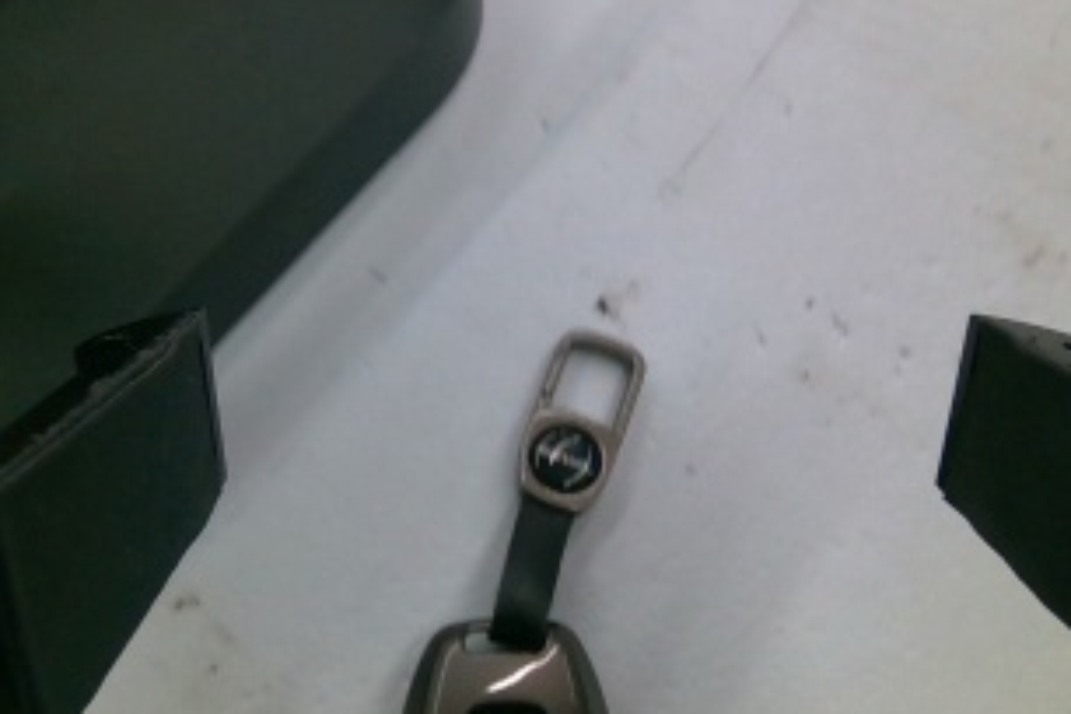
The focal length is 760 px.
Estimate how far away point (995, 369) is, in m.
0.09
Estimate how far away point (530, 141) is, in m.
0.21
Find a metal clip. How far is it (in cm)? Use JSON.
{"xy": [568, 449], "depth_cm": 16.5}
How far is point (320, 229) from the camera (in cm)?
19.4
